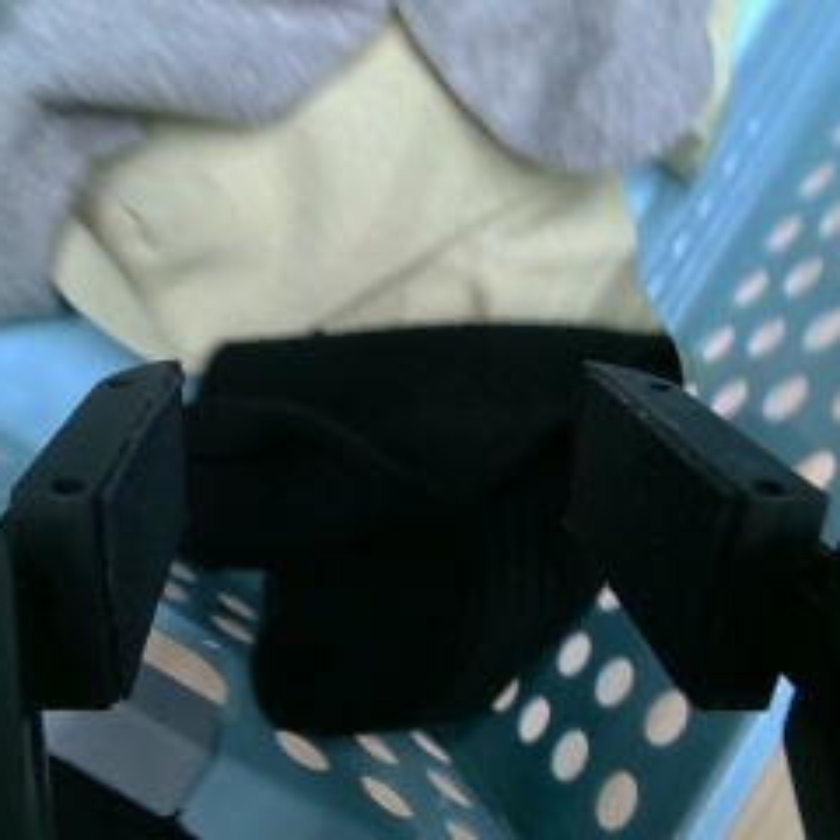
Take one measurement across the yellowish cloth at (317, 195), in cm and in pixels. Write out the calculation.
Physical size ≈ 11.4 cm
Edges: (76, 216), (561, 175)
Apparent size = √((561 - 76)² + (216 - 175)²) = 487 px
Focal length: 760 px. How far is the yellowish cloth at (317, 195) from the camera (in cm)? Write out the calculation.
Depth = focal length × physical size / apparent size = 760 × 11.4 / 487 = 17.8 cm
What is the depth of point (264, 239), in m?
0.179
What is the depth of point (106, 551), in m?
0.073
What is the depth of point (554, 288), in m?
0.183
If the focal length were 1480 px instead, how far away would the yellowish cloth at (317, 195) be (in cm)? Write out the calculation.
Depth = focal length × physical size / apparent size = 1480 × 11.4 / 487 = 34.6 cm
